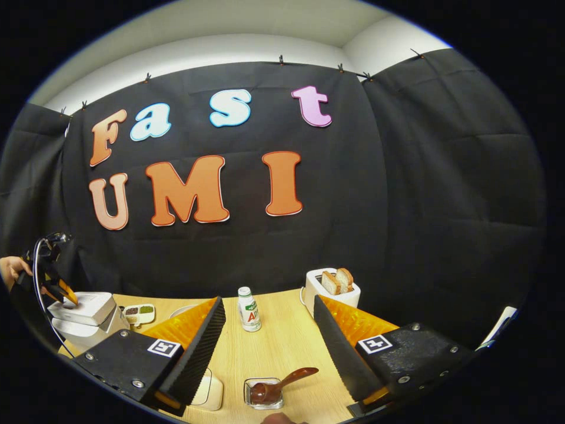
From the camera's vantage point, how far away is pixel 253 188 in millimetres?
760

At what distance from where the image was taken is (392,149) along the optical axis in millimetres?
787

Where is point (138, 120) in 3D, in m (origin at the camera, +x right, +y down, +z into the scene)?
(-0.664, -0.502, 0.588)

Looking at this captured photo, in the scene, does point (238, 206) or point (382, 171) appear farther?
point (382, 171)

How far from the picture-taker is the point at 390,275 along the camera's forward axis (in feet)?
2.624

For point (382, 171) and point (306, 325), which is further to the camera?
point (382, 171)

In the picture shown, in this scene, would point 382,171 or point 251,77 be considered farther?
point 382,171

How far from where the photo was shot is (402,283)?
2.351 feet

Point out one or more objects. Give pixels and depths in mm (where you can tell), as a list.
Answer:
- brown wooden spoon [282,383]
- divided dish [139,312]: 498 mm
- pale container [210,391]
- cooker [87,312]
- bottle [248,309]: 467 mm

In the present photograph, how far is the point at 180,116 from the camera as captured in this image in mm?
647

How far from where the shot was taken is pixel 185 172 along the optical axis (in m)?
0.689

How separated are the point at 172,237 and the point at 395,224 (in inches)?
40.89

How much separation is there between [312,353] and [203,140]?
938 millimetres

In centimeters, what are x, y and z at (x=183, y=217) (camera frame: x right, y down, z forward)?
(-40.8, 2.5, 70.8)

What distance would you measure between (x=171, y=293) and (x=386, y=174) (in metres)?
1.294

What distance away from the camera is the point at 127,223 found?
2.125 feet

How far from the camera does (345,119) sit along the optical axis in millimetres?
822

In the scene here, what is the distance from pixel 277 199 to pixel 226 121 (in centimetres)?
44.8
